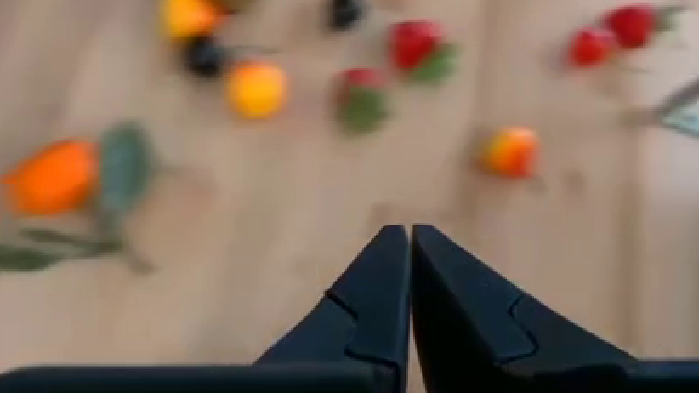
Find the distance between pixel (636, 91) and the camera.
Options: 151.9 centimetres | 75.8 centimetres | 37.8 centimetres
37.8 centimetres

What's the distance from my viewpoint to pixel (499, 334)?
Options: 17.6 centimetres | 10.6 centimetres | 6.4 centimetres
6.4 centimetres

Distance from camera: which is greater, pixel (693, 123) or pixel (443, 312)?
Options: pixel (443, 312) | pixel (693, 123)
pixel (693, 123)

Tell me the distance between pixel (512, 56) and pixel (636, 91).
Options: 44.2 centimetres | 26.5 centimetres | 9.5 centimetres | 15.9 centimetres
9.5 centimetres

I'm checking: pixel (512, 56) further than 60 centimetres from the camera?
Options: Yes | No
No

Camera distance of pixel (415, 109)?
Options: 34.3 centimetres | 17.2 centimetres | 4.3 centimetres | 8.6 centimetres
34.3 centimetres

